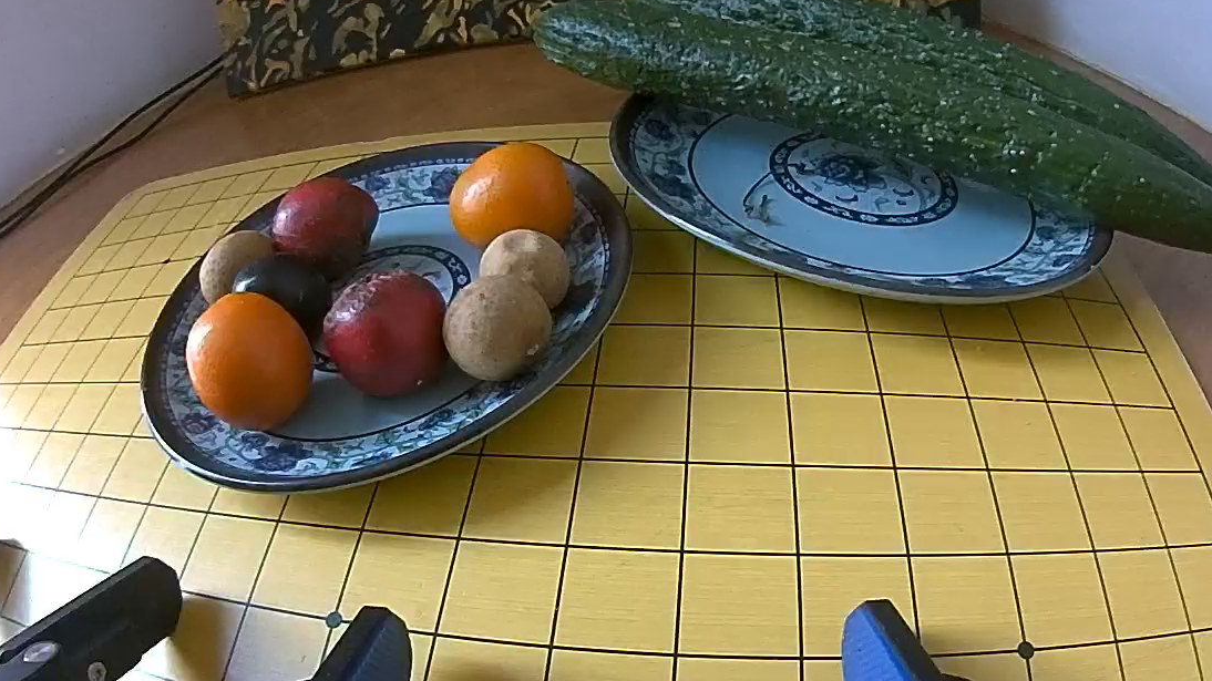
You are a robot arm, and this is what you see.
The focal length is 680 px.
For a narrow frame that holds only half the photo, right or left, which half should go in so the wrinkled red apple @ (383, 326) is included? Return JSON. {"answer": "left"}
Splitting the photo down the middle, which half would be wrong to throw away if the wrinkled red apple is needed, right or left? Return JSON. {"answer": "left"}
